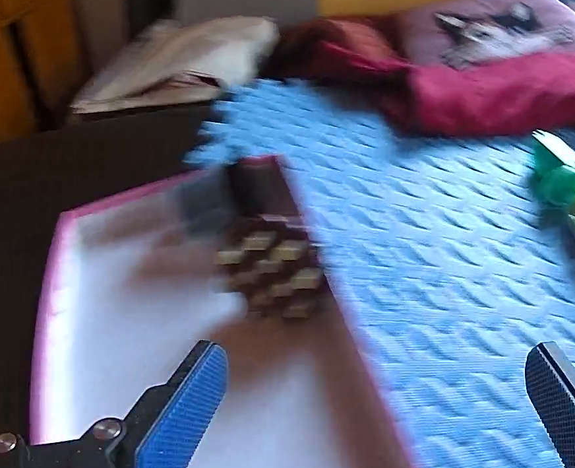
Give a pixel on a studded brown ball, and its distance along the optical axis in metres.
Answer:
(273, 271), 0.214 metres

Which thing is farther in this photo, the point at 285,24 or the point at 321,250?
the point at 285,24

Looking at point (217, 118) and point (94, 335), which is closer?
point (94, 335)

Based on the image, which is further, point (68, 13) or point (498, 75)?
point (68, 13)

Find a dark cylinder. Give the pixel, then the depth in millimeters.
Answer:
(241,199), 271 millimeters

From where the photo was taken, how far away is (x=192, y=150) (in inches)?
16.05

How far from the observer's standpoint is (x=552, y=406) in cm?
7.7

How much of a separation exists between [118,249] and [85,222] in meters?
0.04

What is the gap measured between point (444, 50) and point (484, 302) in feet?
2.01

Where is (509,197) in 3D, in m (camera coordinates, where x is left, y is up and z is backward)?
(-0.180, 0.030, -0.296)

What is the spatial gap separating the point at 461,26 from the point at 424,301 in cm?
68.5

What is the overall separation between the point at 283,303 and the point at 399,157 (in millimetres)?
194

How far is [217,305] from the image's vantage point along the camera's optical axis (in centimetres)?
25.8

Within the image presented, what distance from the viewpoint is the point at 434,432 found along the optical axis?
18.3cm

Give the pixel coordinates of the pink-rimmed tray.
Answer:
[49,271]

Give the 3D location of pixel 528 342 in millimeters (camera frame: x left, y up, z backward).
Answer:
(-143, -68, -207)

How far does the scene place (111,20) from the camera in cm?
120.2

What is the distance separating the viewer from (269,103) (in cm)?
44.2

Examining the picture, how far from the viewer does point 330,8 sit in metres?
0.86

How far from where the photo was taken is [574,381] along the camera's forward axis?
0.240ft
